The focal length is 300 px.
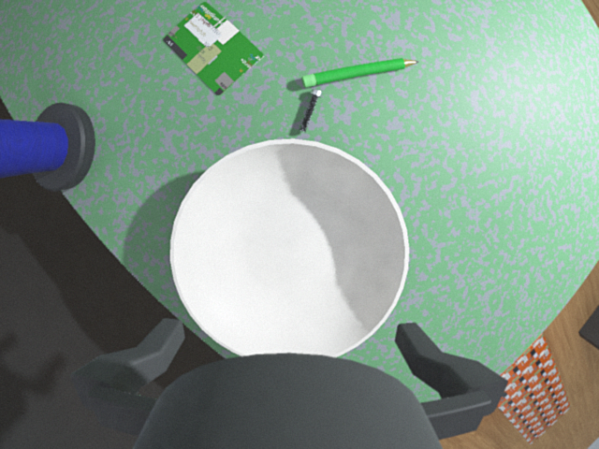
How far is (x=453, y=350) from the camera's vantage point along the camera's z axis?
0.295 meters

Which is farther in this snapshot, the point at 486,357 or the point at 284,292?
the point at 486,357

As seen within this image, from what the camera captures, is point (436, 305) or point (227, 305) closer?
point (227, 305)

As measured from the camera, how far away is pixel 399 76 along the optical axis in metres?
0.234

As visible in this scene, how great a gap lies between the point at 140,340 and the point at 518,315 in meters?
0.661

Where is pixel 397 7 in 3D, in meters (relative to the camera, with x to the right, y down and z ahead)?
(0.091, -0.203, 0.219)

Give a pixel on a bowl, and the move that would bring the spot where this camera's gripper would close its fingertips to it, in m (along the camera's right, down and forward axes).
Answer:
(289, 250), offset (-0.005, -0.021, 0.151)

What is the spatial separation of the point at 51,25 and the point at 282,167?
0.329 m

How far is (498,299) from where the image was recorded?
0.929ft

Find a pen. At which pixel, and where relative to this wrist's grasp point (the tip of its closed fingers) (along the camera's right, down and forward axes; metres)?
[356, 71], offset (0.051, -0.170, 0.114)

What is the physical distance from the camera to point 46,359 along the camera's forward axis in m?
0.315

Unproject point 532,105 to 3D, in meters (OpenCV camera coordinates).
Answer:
(0.252, -0.129, 0.238)

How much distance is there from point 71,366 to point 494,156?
64.8 cm

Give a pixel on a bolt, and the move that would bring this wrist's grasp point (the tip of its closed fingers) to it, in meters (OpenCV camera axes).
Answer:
[311,108], offset (0.013, -0.138, 0.123)

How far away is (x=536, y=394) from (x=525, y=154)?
1235 millimetres

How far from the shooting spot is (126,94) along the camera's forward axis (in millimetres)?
230

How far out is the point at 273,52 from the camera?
228 millimetres

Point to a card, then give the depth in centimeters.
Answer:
[212, 48], 22.4 centimeters

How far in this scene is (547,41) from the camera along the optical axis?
220 mm

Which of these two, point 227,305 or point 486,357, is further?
point 486,357

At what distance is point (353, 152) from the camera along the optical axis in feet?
0.813
